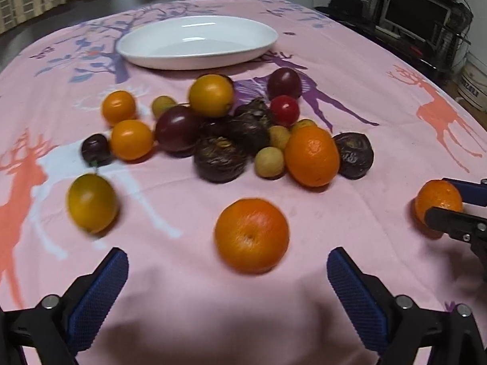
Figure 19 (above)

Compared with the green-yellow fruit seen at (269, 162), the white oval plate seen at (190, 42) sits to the left in the photo.
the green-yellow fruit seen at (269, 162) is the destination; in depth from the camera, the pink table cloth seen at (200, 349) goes farther
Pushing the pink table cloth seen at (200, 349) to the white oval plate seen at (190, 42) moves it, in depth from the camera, farther
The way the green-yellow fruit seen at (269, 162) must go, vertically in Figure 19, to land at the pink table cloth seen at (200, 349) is down.
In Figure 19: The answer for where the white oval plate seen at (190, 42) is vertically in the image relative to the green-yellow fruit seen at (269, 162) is up.
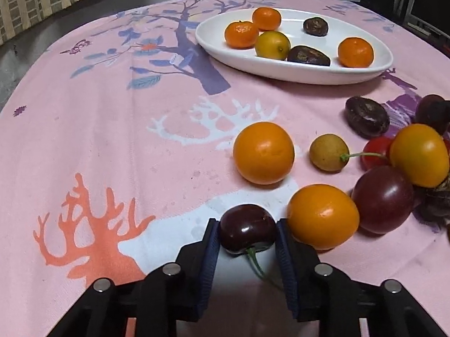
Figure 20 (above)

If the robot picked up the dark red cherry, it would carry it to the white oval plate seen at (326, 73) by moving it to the right in the frame.
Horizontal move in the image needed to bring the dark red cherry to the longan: right.
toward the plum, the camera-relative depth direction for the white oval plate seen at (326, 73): closer
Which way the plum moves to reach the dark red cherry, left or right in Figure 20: left.
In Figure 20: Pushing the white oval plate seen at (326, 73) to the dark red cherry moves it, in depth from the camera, closer
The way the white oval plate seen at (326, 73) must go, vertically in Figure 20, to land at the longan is down.
